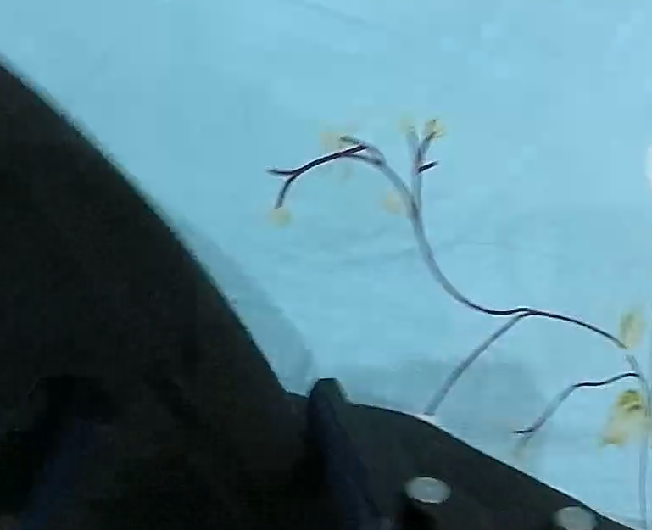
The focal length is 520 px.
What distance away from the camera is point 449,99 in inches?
7.62

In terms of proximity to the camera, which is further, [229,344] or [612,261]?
[612,261]

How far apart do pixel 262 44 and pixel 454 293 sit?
121mm

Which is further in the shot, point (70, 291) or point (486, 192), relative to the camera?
point (486, 192)

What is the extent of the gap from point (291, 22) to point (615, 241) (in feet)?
0.551

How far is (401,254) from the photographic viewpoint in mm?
202

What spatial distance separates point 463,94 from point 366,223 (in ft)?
0.210

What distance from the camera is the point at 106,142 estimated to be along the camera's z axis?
17.5 cm

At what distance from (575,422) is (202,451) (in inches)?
6.84

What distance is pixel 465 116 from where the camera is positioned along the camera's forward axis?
0.195 meters

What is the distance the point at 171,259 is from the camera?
0.166 metres

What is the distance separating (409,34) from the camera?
0.188 meters

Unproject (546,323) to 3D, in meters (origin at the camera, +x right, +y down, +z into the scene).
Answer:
(0.097, 0.025, 0.213)

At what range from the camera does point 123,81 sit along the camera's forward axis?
175 millimetres

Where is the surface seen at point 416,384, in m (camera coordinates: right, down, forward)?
(0.038, 0.047, 0.204)

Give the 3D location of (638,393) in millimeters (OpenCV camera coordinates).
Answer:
(164, 64, 228)

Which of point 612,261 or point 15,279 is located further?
point 612,261

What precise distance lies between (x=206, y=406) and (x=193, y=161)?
0.287 feet

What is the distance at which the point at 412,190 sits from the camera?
0.198 m

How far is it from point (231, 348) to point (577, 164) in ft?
0.527

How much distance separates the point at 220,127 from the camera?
0.185 metres
